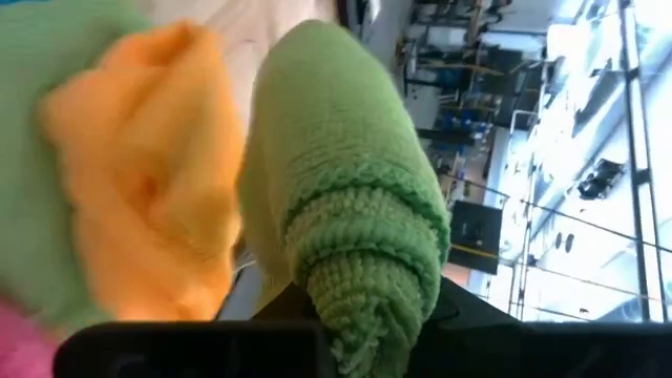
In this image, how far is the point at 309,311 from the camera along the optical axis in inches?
2.42

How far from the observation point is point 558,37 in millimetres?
3998

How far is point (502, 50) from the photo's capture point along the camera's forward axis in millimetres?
3589

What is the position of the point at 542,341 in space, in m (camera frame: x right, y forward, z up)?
(0.022, 0.035, -0.016)

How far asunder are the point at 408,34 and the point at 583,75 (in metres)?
1.99

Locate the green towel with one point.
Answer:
[361, 305]

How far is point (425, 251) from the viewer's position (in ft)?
0.22

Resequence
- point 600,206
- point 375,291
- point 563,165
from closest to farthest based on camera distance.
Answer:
point 375,291 → point 600,206 → point 563,165

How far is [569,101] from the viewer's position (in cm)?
378.0

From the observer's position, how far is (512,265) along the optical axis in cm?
373.4

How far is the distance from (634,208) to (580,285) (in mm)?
857

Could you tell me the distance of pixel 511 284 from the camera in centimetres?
369.0

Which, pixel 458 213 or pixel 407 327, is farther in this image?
pixel 458 213

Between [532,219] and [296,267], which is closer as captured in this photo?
[296,267]

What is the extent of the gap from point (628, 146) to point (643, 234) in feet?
2.81

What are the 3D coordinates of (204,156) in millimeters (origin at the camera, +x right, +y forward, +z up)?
(-51, 134, 14)

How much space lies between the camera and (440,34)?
13.209 ft

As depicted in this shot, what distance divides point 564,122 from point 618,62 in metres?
0.72
